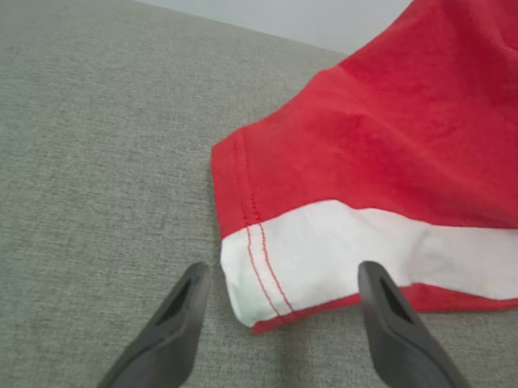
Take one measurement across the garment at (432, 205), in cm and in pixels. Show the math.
Real span ≈ 13.9 cm
Opposite edges: (329, 70), (510, 306)
Apparent span = √((510 - 329)² + (306 - 70)²) = 297 px
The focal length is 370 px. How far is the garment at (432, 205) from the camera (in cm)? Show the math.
Distance = focal length × real span / apparent span = 370 × 13.9 / 297 = 17.3 cm
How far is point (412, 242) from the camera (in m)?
0.143
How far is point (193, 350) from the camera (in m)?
0.087
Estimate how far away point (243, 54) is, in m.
0.280
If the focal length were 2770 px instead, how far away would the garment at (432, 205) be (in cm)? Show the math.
Distance = focal length × real span / apparent span = 2770 × 13.9 / 297 = 129.6 cm
